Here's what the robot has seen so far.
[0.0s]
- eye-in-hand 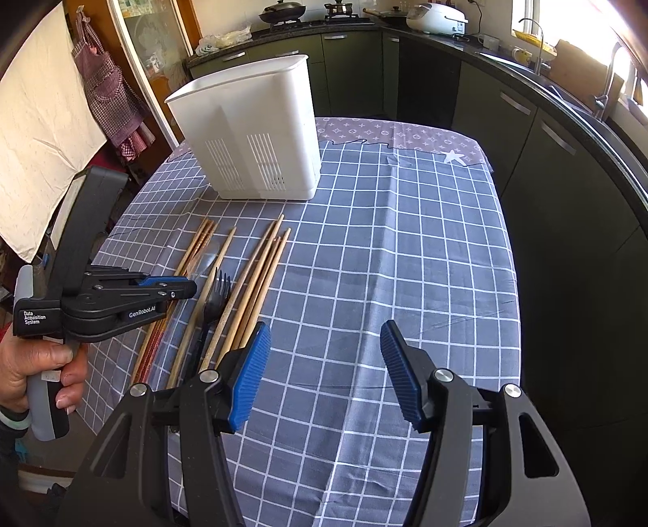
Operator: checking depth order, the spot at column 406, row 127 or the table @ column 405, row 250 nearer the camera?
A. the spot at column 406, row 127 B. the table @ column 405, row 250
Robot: B. the table @ column 405, row 250
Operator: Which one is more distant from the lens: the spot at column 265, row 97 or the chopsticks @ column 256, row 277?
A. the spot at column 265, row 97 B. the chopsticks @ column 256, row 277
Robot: B. the chopsticks @ column 256, row 277
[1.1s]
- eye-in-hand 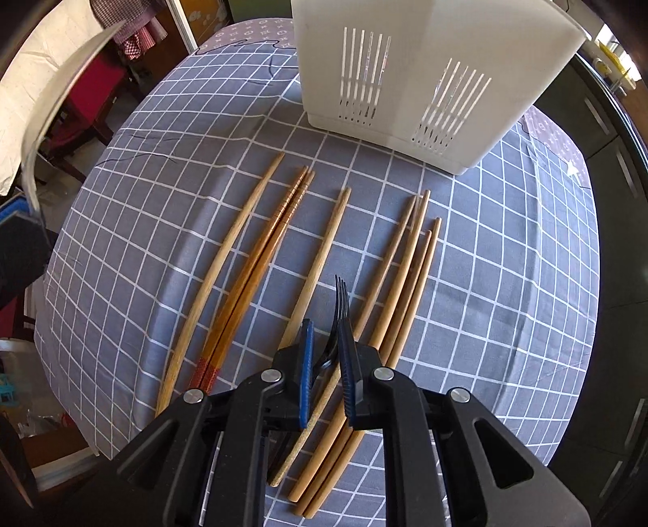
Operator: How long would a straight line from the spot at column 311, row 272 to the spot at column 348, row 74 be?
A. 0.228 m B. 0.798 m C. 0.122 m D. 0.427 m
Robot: C. 0.122 m
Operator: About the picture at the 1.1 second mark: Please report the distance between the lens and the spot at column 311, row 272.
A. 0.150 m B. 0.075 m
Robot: A. 0.150 m
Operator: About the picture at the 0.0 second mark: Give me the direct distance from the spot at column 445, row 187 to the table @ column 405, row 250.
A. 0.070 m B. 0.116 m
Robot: B. 0.116 m
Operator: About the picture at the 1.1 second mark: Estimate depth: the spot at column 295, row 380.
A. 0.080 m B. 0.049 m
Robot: A. 0.080 m
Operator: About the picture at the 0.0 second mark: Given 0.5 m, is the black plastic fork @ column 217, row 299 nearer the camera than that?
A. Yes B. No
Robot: A. Yes
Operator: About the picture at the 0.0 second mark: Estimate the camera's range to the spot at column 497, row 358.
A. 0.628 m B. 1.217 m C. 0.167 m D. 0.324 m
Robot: C. 0.167 m
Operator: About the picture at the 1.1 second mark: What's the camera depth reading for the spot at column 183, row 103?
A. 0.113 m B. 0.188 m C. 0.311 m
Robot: B. 0.188 m
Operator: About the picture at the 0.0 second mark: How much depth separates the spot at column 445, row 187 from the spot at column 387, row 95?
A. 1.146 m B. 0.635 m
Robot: A. 1.146 m
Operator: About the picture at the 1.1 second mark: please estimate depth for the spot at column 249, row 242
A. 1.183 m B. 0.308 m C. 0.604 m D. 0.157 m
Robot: D. 0.157 m
